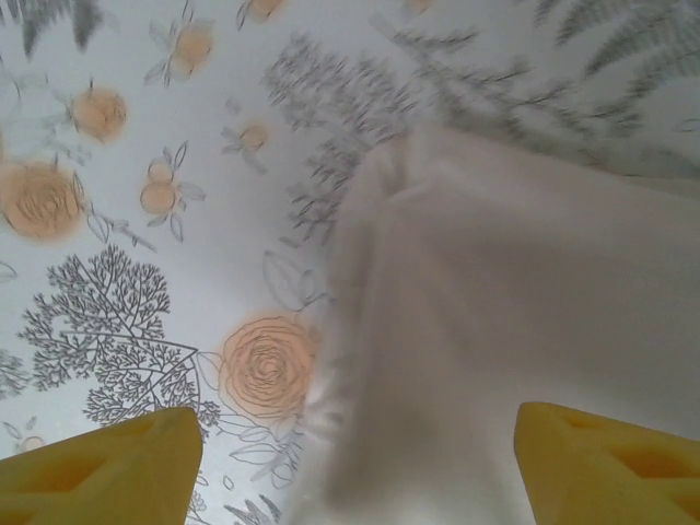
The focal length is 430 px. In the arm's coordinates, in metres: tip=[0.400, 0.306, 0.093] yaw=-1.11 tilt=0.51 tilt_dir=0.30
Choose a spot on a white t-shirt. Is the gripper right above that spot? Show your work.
White t-shirt: at (515, 305)
Where the gripper would land: (338, 366)
Offset right in the picture: about 0.067 m
Offset up in the picture: about 0.023 m
Picture right, in the arm's axes = (cos(yaw), sin(yaw)) = (cos(-1.11), sin(-1.11)) = (0.445, -0.896)
Picture up, in the arm's axes = (-sin(yaw), cos(yaw)) = (0.896, 0.445)
Move = offset right * picture right + offset up * picture up = 0.067 * (0.445, -0.896) + 0.023 * (0.896, 0.445) = (0.050, -0.050) m
Goal = tip + move = (0.400, 0.306) + (0.050, -0.050) = (0.450, 0.256) m
Distance to move = sqrt(0.050^2 + (-0.050)^2) = 0.071 m
Lined up (within 0.02 m)? 0.071 >= 0.02, so no
